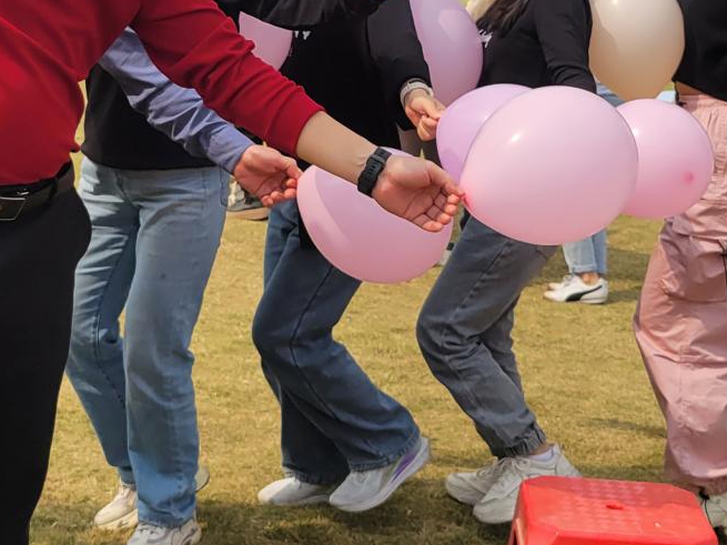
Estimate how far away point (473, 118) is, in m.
3.064
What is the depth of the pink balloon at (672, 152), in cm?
312.5
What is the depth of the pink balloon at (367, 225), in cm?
311.9
